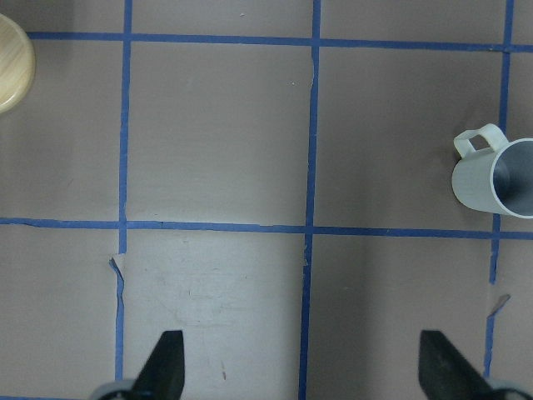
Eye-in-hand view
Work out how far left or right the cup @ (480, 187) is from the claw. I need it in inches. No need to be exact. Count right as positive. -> +9
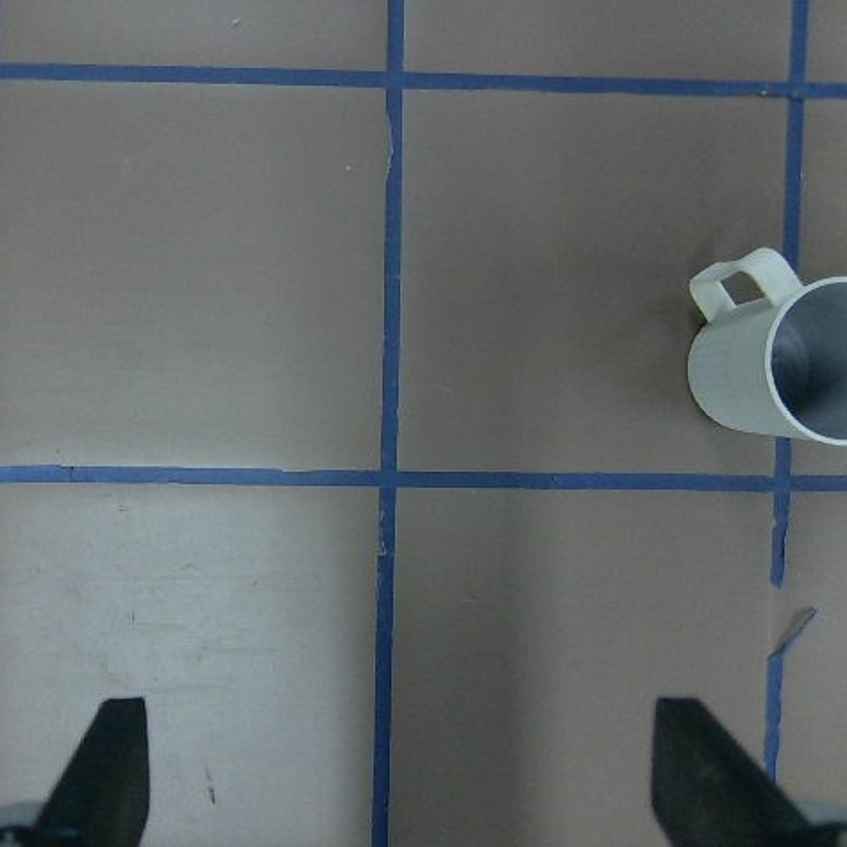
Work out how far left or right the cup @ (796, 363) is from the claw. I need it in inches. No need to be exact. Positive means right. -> +11
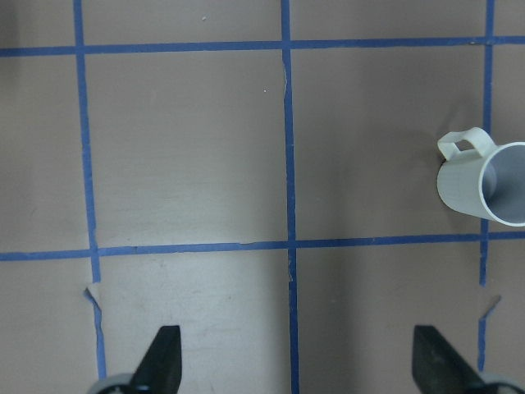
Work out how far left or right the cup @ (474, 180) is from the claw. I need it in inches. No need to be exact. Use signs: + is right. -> +8
